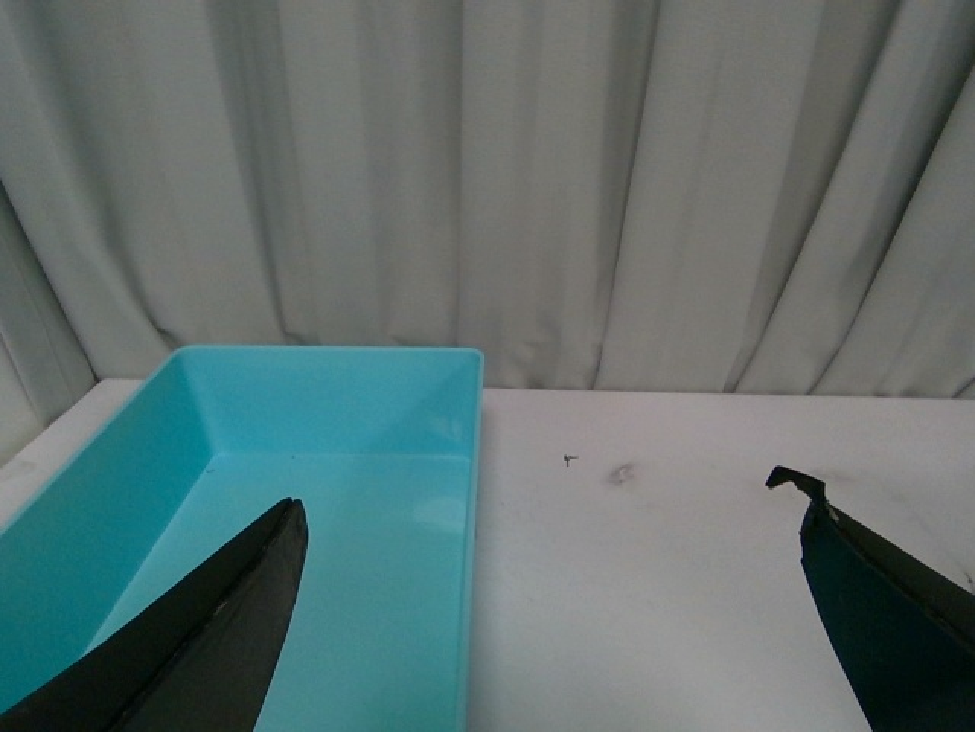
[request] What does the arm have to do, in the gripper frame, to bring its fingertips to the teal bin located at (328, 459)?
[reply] 14.2cm left / 24.8cm down / 33.0cm forward
